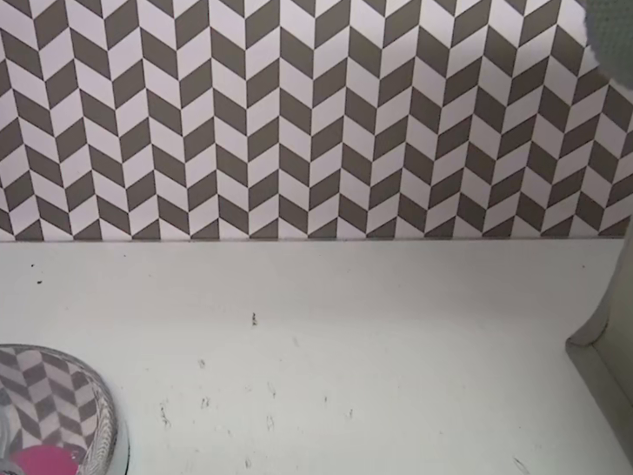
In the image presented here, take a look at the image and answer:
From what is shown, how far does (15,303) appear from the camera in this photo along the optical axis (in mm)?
378

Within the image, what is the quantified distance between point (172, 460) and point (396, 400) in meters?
0.126

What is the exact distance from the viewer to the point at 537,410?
1.098 feet

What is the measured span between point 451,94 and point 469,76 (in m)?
0.018

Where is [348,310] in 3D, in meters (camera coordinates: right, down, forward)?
(0.018, 0.046, 0.399)

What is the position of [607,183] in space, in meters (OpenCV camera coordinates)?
(0.246, -0.044, 0.556)

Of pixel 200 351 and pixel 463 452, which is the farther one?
pixel 200 351

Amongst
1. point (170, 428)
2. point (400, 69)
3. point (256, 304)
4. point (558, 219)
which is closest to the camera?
point (170, 428)

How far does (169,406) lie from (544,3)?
0.391 metres

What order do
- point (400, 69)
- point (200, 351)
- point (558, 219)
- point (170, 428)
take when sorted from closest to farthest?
point (170, 428) < point (200, 351) < point (400, 69) < point (558, 219)

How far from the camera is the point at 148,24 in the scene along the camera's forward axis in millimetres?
443

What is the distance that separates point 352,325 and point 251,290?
74 mm

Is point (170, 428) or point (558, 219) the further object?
point (558, 219)

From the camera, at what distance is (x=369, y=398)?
331 mm

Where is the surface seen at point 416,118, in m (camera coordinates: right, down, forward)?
(0.079, -0.092, 0.508)

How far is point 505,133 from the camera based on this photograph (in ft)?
1.720

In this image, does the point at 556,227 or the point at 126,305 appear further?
the point at 556,227

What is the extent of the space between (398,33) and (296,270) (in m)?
0.193

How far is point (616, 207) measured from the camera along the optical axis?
570mm

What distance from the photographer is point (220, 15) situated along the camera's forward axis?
0.446 m

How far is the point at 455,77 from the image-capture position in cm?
49.6

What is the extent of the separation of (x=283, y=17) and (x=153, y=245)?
7.61 inches

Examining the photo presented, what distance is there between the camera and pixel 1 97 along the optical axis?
45.3cm
